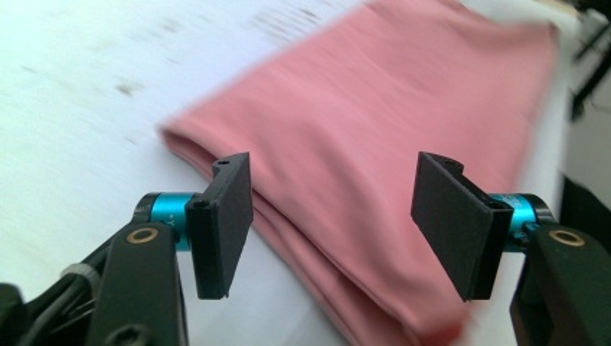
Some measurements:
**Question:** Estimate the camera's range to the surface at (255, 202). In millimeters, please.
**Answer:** Approximately 158 mm.

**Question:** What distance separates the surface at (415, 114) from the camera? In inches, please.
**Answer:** It's 8.8 in away.

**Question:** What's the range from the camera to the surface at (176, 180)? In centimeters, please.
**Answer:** 16.1 cm from the camera.

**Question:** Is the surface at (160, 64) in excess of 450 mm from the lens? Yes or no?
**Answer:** No

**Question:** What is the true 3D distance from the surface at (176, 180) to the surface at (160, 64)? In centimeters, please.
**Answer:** I get 10.1 cm.

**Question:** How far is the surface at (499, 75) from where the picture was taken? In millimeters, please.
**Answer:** 271 mm or so.

